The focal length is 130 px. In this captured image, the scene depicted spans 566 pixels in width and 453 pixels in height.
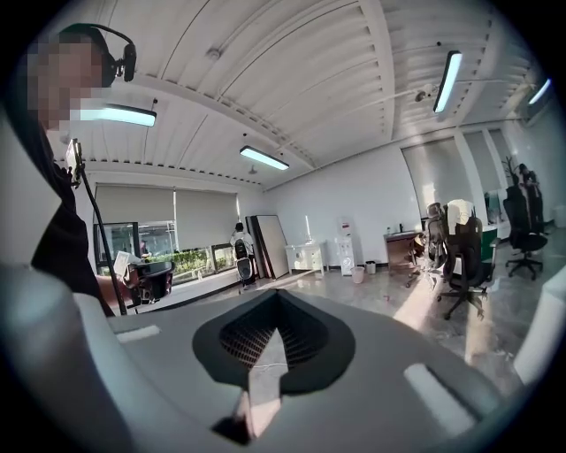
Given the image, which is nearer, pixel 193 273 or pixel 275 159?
pixel 275 159

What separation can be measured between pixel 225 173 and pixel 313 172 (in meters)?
2.42

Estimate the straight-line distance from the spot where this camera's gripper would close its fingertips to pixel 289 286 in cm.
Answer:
301.5

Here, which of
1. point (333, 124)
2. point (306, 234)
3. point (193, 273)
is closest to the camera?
point (333, 124)

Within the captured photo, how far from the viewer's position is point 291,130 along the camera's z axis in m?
2.07

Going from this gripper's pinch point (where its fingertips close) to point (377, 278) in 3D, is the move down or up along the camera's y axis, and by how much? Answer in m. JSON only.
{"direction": "down", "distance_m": 1.029}

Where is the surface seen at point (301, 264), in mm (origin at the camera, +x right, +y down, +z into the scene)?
(573, 1096, 3410)

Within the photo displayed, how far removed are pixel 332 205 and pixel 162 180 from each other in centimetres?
408.8

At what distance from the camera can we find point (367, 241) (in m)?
2.78

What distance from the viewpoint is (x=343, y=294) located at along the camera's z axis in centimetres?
195.7

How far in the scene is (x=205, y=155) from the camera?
7.553ft

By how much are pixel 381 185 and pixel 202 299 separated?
4.76 m

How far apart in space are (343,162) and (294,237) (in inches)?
99.49

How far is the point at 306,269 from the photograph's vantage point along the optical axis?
364.0 cm

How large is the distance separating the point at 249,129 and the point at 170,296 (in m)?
3.33

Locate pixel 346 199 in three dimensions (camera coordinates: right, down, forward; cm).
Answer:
(165.4, -57.6, 307.1)

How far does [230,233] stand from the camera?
3.66 metres

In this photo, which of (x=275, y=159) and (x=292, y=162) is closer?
(x=275, y=159)

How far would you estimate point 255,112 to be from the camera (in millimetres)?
1568

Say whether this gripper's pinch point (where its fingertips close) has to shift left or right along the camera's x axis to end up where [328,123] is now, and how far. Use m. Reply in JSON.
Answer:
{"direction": "right", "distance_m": 0.870}

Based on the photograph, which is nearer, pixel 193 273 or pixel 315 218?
pixel 193 273

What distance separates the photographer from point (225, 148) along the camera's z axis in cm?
225.2

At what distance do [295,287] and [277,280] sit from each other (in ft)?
2.52

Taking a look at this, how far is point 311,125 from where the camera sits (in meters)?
1.98

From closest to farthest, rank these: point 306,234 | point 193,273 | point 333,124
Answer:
point 333,124 → point 193,273 → point 306,234

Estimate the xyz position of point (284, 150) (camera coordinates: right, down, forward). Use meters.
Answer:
(0.094, -1.385, 2.380)

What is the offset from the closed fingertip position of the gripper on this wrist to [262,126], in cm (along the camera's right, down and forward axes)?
(-27.1, -161.4, 176.0)
